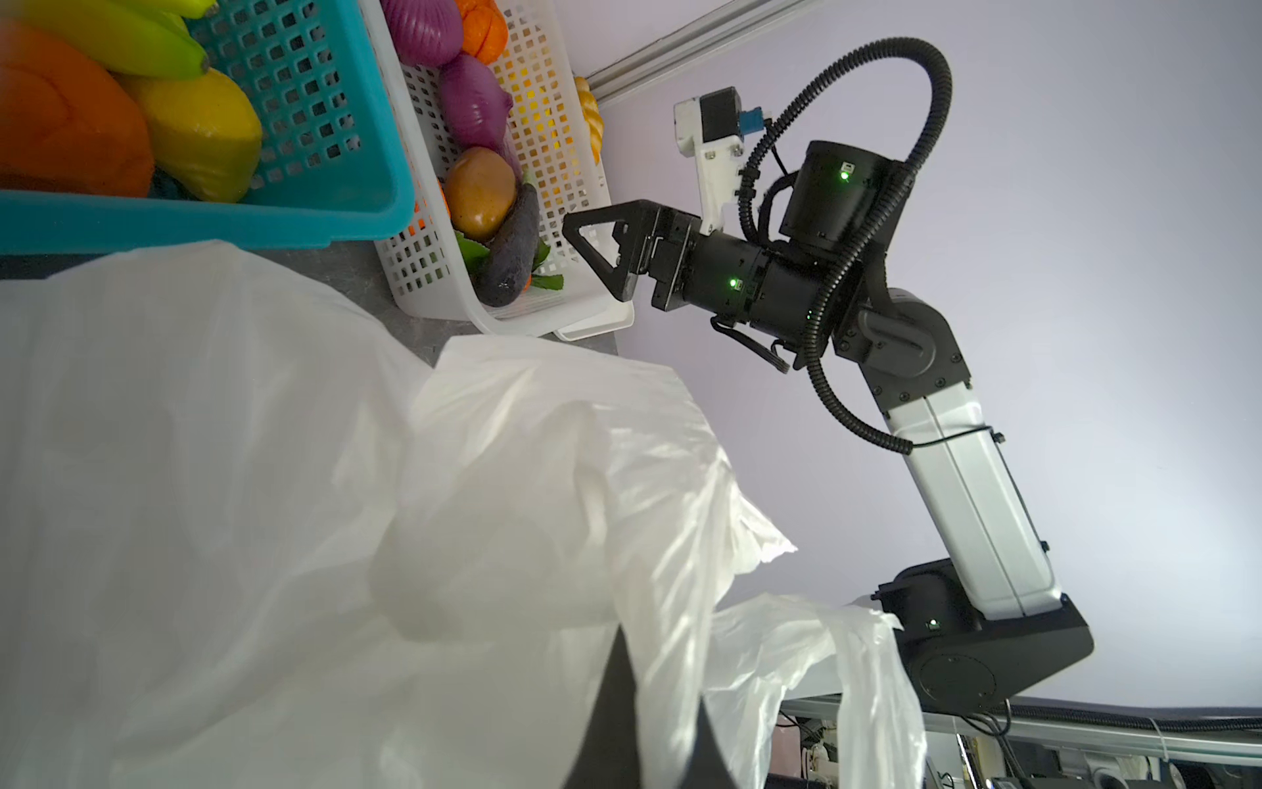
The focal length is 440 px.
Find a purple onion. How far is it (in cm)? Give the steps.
Position in the image: (475, 100)
Edge pixels: (440, 97), (512, 106)
Size in the image = √((512 − 440)² + (106 − 97)²) = 73 px
True size ≈ 6.3 cm
Depth = focal length × true size / size in the image = 440 × 6.3 / 73 = 38.0 cm
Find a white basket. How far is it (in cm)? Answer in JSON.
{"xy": [549, 135], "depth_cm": 49.2}
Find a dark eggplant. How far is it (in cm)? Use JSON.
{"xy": [501, 277], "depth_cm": 38.3}
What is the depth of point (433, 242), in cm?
30.0
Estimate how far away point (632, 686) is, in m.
0.07
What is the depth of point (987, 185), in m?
0.60
